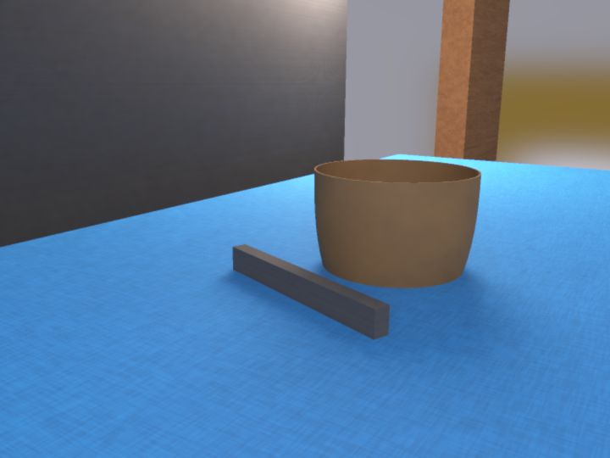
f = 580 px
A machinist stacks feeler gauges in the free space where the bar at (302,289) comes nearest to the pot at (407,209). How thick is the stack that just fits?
about 4.4 cm
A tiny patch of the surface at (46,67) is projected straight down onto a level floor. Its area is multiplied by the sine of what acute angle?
about 0 degrees
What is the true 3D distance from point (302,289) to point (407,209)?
about 10.4 cm
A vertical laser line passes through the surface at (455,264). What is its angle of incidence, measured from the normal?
about 79 degrees
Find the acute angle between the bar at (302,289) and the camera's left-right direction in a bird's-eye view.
about 53 degrees
